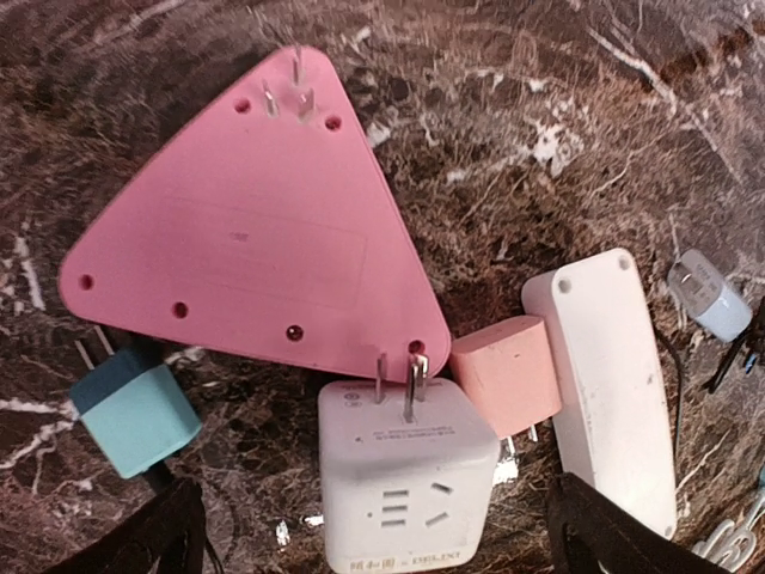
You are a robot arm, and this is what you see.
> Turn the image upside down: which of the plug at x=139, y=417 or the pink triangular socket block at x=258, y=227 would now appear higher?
The plug
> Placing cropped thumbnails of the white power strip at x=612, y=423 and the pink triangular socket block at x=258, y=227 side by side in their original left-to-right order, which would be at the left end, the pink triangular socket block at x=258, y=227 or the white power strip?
The pink triangular socket block
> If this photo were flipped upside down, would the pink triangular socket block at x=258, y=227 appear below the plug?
Yes
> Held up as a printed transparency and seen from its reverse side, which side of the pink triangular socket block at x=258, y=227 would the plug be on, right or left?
Right
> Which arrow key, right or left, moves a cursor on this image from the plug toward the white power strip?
Right
